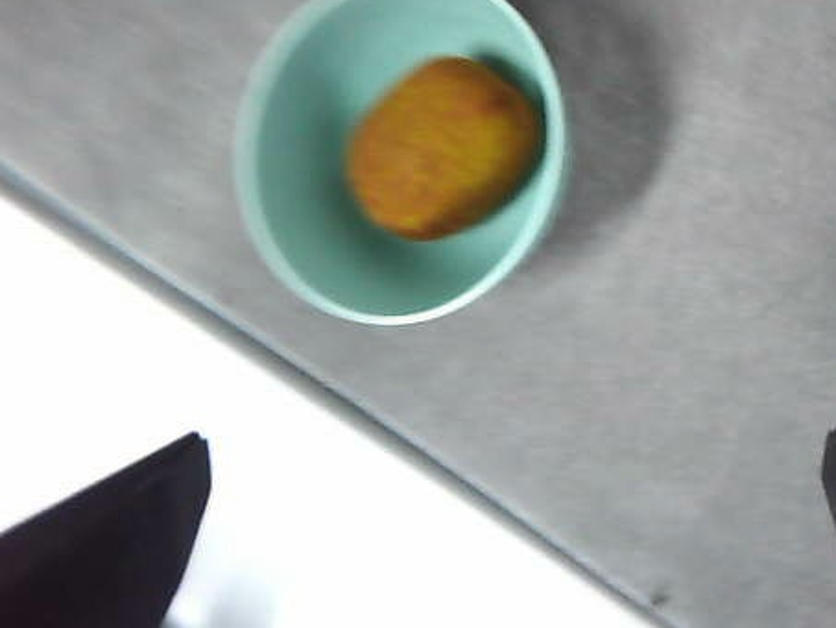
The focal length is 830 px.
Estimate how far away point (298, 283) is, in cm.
28.7
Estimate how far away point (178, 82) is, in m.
0.38
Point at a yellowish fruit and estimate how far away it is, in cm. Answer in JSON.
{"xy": [443, 146], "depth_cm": 28.1}
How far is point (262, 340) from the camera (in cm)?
36.0
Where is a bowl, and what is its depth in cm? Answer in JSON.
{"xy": [290, 211], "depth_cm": 30.4}
